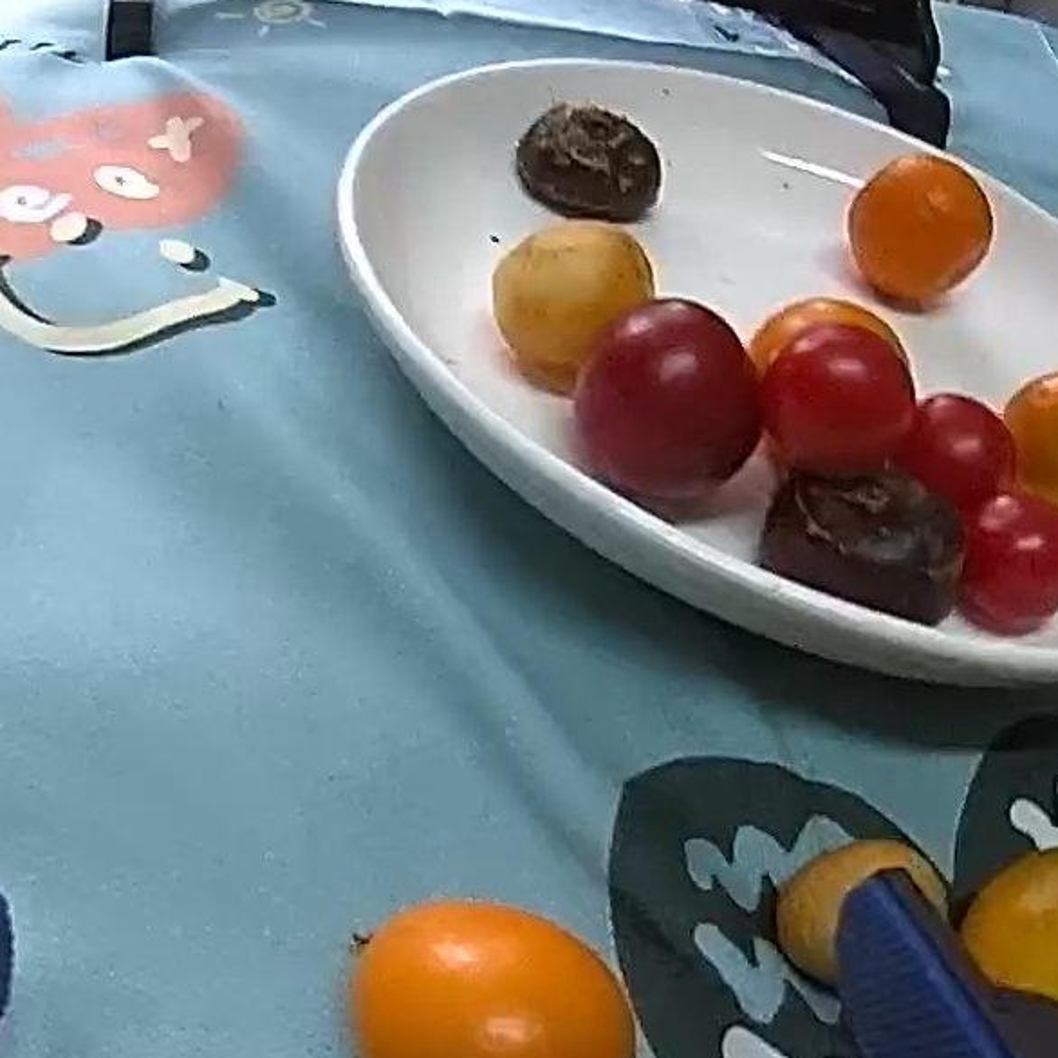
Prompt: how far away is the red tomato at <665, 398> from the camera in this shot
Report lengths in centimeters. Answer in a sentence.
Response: It's roughly 20.5 centimeters from the lens.

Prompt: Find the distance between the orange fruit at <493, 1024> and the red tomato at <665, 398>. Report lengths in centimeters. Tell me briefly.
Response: Somewhere around 12.3 centimeters.

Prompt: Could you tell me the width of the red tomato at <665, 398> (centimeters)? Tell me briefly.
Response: About 3.5 centimeters, judging by the image.

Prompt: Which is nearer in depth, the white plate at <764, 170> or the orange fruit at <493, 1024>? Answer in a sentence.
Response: The orange fruit is closest.

